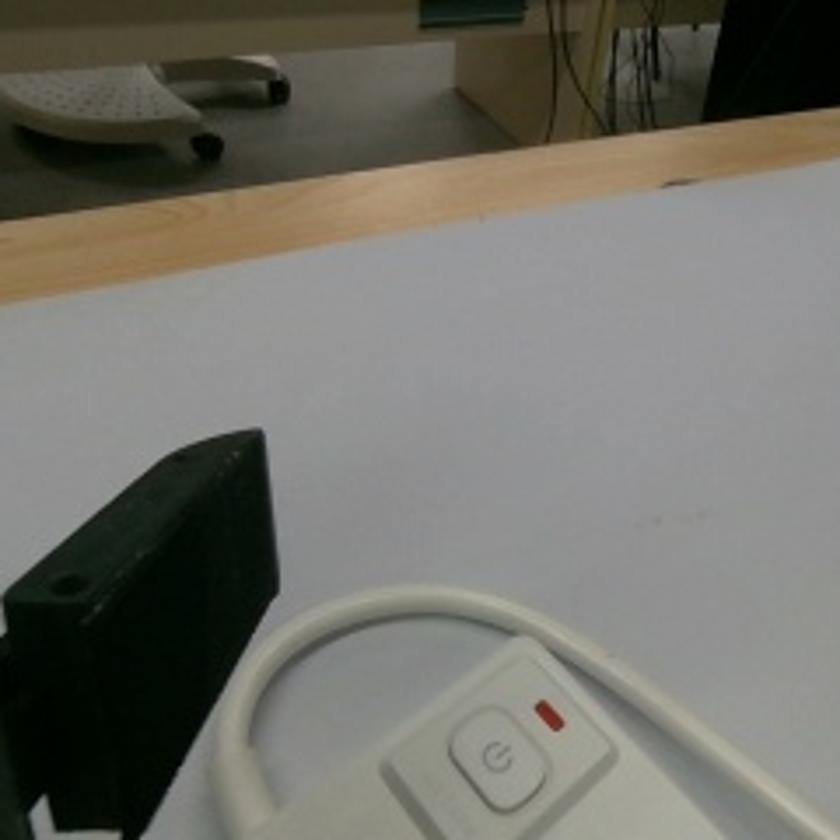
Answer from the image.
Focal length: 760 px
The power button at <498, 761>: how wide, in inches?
0.7
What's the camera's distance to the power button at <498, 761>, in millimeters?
141
